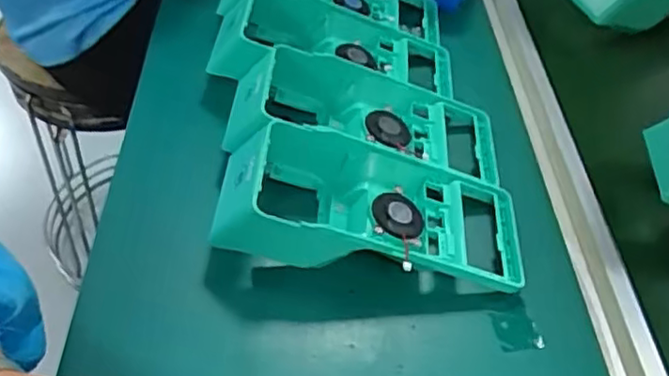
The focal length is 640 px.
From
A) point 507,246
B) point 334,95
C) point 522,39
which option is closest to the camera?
point 507,246

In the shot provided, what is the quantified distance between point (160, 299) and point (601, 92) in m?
0.41

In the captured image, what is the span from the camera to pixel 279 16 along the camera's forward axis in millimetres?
526

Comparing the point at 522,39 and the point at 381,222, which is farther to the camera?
the point at 522,39

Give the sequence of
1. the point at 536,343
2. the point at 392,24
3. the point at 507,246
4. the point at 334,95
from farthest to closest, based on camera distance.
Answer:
the point at 392,24 → the point at 334,95 → the point at 507,246 → the point at 536,343

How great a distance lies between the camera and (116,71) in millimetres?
851

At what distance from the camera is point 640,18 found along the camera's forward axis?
0.59 metres

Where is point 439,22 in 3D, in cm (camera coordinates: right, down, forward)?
(9.1, -14.3, 55.7)

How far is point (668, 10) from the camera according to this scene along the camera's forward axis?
0.59m

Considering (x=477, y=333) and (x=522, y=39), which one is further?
(x=522, y=39)

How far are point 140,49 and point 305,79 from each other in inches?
17.16

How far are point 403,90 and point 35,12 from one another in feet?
1.81

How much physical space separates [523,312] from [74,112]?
71.6 cm

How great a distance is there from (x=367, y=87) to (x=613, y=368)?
0.24 metres

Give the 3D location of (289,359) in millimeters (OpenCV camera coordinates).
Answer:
(-25, 96, 360)

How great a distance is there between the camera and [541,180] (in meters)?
0.46

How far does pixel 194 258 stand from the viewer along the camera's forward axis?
15.13 inches

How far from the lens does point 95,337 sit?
369mm

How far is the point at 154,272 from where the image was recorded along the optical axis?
0.39m

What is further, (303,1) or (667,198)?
(303,1)

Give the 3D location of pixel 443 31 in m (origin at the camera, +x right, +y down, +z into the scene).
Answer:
(0.095, -0.136, 0.558)

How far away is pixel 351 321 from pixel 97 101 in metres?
0.63

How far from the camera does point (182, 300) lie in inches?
15.02
